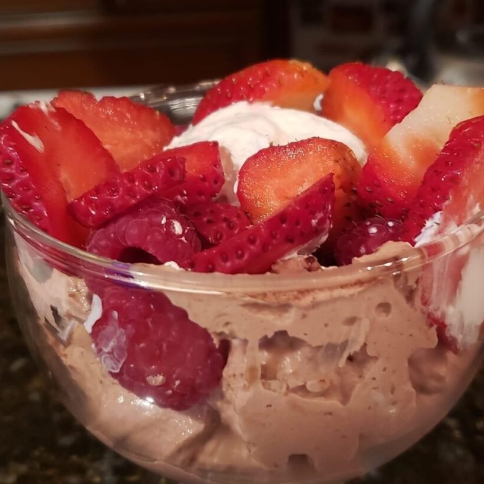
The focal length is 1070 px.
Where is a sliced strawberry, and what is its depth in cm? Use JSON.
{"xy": [274, 234], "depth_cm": 21.5}
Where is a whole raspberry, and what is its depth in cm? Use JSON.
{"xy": [156, 347], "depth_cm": 21.4}
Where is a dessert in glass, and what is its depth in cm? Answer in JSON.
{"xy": [258, 263], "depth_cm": 21.6}
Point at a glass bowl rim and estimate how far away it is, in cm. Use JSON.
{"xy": [268, 278], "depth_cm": 20.4}
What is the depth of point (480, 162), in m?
0.228
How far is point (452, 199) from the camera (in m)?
0.223
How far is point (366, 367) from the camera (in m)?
0.214
